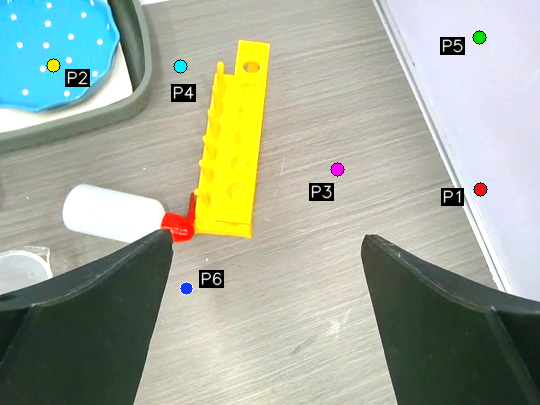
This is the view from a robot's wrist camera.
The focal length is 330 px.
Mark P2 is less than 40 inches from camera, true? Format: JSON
{"estimate": true}

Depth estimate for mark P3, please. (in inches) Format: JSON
{"estimate_in": 18.7}

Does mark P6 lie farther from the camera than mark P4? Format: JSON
{"estimate": false}

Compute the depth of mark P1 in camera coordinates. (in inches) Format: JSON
{"estimate_in": 18.7}

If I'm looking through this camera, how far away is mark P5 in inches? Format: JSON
{"estimate_in": 16.5}

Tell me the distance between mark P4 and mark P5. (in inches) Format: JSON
{"estimate_in": 16.2}

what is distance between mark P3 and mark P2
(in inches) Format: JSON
{"estimate_in": 15.9}

